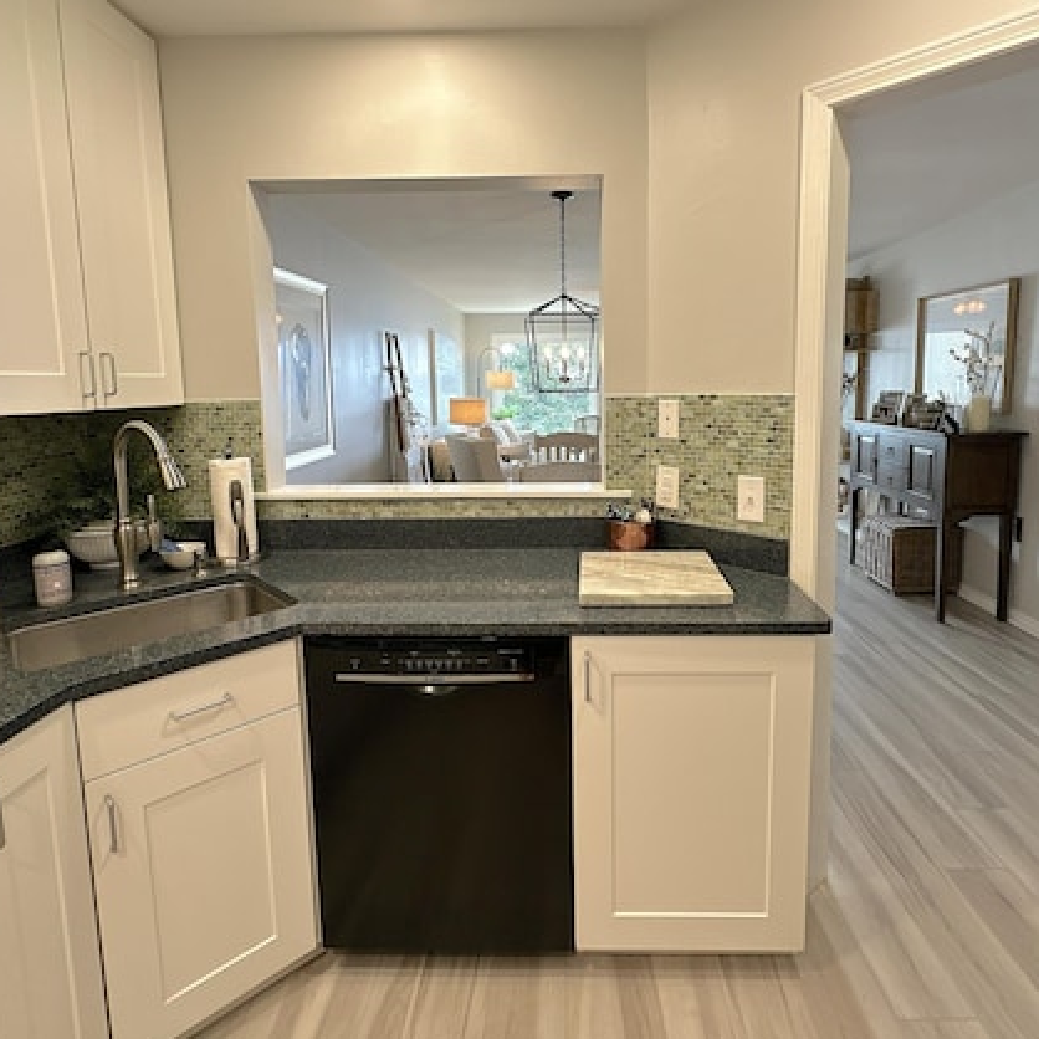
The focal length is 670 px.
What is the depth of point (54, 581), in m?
1.58
